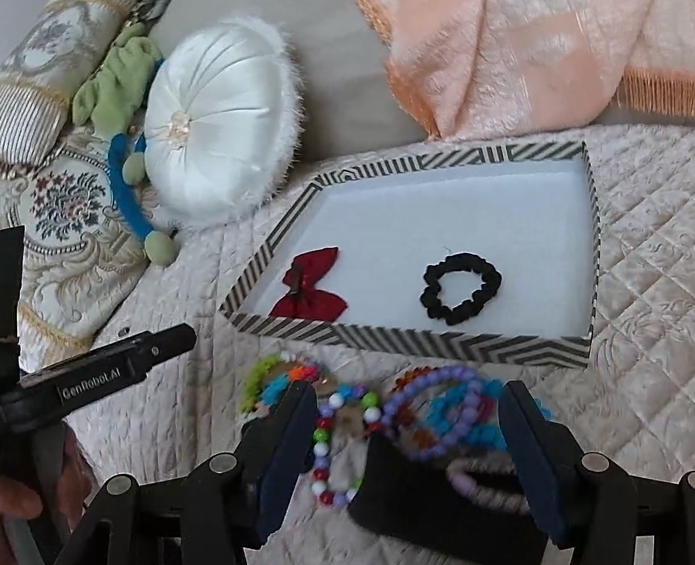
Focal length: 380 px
Operator: Where in the image do you see a round white cushion, and how far from the camera (in inches)? Write 'N/A' for anything that's not in the picture.
Robot: (222, 116), 21 inches
Operator: what is distance of the black pouch to the camera
Give it in inches. Round it. Write 'N/A' for anything that's not in the picture.
Robot: Somewhere near 6 inches.
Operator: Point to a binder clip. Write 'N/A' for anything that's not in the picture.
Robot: N/A
Operator: Can the camera see the black scrunchie right now? Reply YES or NO.
Robot: YES
Operator: Find the red bow clip. Give the pixel, then the depth in inches. Write 'N/A' for anything that's not in the picture.
Robot: (310, 287), 14 inches
